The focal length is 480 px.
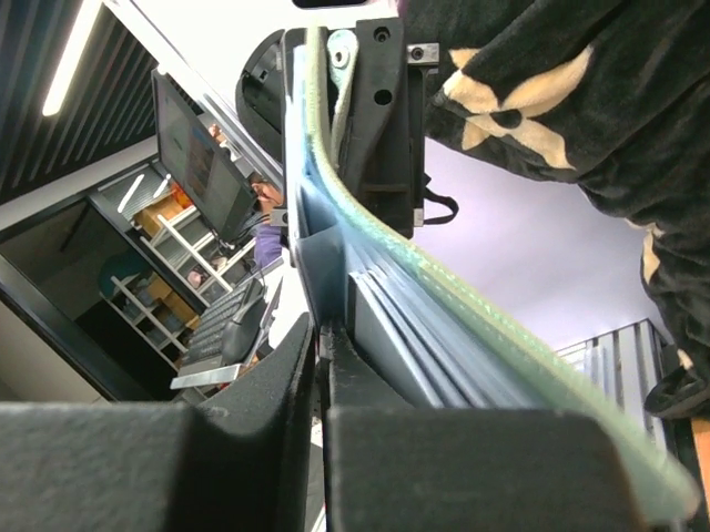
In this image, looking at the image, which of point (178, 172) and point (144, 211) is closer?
point (178, 172)

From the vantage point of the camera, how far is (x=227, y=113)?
2.384 feet

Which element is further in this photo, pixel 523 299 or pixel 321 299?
pixel 523 299

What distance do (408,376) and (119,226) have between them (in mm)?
4652

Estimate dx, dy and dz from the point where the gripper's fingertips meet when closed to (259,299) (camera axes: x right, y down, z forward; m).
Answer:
(-0.118, 0.026, 0.488)

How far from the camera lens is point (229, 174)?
2.038ft

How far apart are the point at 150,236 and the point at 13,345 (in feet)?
4.614

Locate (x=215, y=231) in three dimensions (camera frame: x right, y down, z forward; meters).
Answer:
(-0.260, -0.065, 0.881)

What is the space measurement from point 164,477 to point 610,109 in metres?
0.406

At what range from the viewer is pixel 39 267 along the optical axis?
13.475ft

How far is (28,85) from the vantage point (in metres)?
3.035

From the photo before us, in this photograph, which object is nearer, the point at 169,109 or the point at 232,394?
the point at 232,394

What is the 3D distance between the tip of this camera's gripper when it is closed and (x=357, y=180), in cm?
6.1

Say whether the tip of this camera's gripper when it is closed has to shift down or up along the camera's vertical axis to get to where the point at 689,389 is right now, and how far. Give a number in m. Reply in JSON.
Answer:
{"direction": "down", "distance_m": 0.104}

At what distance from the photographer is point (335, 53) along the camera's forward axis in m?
0.193

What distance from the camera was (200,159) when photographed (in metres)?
0.673

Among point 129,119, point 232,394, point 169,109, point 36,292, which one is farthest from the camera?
point 129,119

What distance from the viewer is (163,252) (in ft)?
14.287

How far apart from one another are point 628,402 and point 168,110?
69.9 centimetres

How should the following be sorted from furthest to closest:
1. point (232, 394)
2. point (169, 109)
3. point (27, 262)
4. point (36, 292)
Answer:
point (27, 262), point (36, 292), point (169, 109), point (232, 394)

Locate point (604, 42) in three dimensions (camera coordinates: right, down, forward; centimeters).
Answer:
(17.4, -15.7, 33.6)

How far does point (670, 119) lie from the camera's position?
0.350 m

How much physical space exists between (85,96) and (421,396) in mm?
4289

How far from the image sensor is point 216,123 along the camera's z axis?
74.6 cm

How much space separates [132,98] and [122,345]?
7.268 ft

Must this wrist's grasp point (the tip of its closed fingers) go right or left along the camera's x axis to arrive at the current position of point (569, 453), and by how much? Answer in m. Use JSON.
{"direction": "right", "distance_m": 0.025}

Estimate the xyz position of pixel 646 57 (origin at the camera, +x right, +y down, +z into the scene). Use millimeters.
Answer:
(198, -143, 328)
